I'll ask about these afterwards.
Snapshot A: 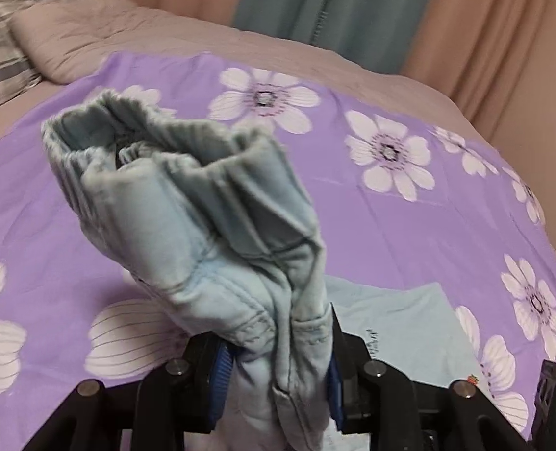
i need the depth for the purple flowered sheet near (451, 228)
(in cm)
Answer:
49.4 cm
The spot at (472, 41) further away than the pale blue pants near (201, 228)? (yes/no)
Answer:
Yes
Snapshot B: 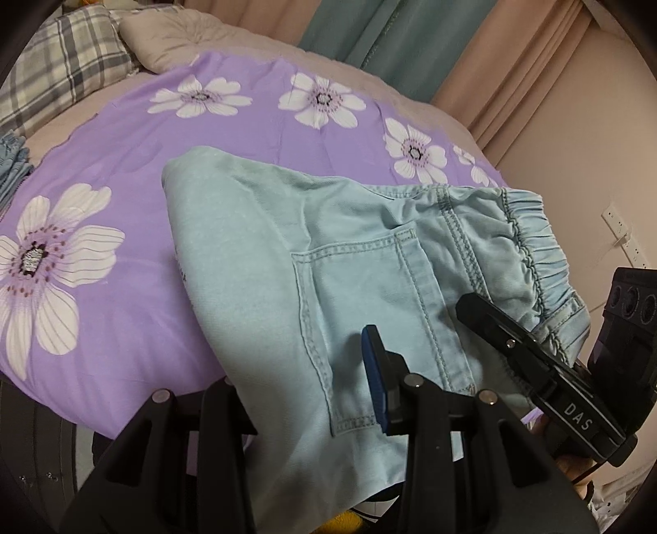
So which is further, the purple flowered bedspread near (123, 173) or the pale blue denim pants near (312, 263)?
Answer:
The purple flowered bedspread
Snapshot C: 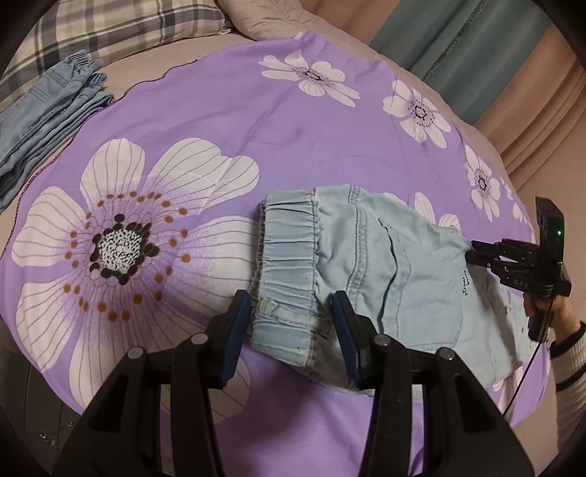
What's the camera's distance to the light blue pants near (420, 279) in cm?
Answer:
15.4 cm
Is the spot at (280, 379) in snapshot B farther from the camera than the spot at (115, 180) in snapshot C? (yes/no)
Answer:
No
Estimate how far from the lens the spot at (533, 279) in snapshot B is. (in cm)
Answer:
11.9 cm
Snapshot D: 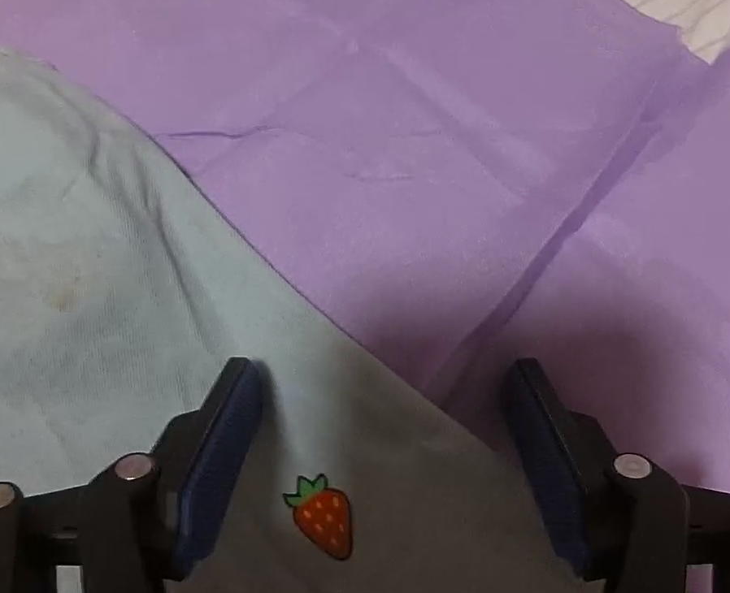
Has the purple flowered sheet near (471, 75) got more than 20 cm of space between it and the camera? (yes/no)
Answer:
No
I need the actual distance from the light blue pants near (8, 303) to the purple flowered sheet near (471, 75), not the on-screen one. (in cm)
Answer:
16.5 cm
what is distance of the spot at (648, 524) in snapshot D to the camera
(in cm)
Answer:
6.2 cm
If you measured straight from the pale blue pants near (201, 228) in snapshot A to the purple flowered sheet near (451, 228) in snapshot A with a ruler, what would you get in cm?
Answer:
53.4 cm
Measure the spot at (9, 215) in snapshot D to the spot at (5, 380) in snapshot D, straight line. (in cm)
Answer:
6.0 cm
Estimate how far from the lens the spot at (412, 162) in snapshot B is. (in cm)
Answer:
58.7 cm
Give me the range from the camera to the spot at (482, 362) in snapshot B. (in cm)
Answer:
12.4 cm
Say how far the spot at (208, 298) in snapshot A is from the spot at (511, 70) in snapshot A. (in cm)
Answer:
182.8 cm
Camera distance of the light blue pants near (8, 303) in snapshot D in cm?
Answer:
13.2 cm
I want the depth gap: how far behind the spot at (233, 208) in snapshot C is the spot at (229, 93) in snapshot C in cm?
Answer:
8.5 cm
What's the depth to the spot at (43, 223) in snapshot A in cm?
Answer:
27.0 cm
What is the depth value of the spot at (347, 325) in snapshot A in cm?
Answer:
26.8 cm
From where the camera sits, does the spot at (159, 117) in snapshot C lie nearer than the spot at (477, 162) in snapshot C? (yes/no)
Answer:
Yes
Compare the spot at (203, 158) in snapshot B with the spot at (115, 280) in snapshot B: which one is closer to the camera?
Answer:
The spot at (203, 158) in snapshot B
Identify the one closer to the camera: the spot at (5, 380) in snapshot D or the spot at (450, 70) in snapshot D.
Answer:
The spot at (5, 380) in snapshot D
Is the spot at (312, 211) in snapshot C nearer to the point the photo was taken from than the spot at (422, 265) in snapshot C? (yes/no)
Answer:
Yes
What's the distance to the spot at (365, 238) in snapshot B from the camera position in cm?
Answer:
16.3 cm
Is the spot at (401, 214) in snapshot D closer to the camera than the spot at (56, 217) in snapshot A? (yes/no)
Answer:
Yes
